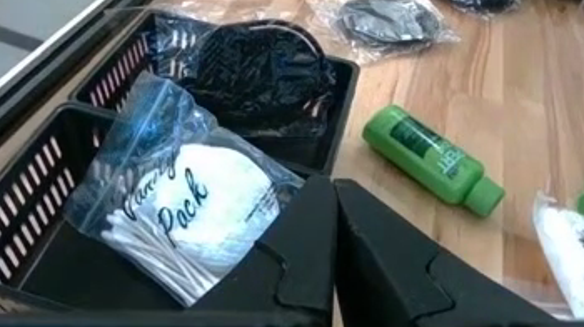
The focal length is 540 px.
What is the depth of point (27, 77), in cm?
38.2
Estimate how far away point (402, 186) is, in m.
0.37
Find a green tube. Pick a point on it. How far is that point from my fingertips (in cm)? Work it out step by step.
Where the fingertips would meet: at (330, 211), depth ~ 11.0 cm
Green tube: at (434, 162), depth ~ 36.1 cm
Ahead = object depth - fingertip depth = 36.1 - 11.0 = 25.1 cm
Right of the fingertips ~ 9.3 cm
Down from the fingertips ~ 1.1 cm
Straight-line distance = sqrt(ahead**2 + right**2 + down**2) = sqrt(25.1**2 + 9.3**2 + 1.1**2) = 26.8 cm
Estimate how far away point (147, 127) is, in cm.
29.6
